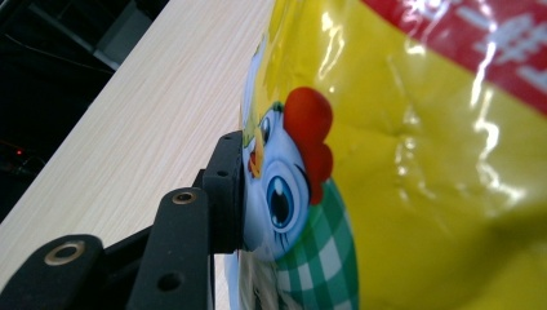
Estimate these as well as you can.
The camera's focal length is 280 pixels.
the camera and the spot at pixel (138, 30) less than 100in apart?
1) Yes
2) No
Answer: 1) Yes
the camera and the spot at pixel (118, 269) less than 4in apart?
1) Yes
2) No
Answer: 1) Yes
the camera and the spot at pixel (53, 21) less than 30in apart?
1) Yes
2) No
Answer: 2) No
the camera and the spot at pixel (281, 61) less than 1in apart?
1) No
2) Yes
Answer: 1) No
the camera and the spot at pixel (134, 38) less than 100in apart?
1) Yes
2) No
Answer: 1) Yes
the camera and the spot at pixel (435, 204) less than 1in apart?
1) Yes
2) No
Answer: 2) No
